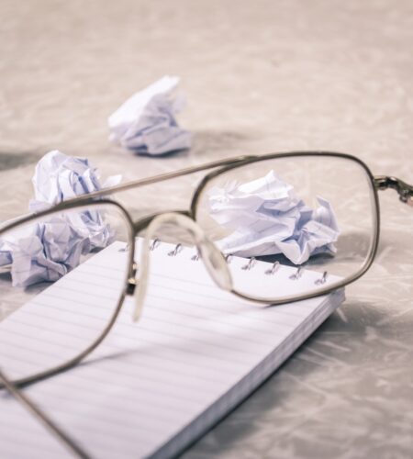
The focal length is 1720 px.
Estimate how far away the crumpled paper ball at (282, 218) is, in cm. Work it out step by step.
Edge pixels: (211, 217), (335, 218)
Real size ≈ 4.0 cm
Size in the image = sqrt((335 - 211)^2 + (218 - 217)^2) = 124 px
Distance = focal length * real size / size in the image = 1720 * 4.0 / 124 = 55.5 cm
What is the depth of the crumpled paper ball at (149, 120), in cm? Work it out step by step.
Edge pixels: (110, 133), (190, 133)
Real size ≈ 3.1 cm
Size in the image = 190 - 110 = 80 px
Distance = focal length * real size / size in the image = 1720 * 3.1 / 80 = 66.7 cm
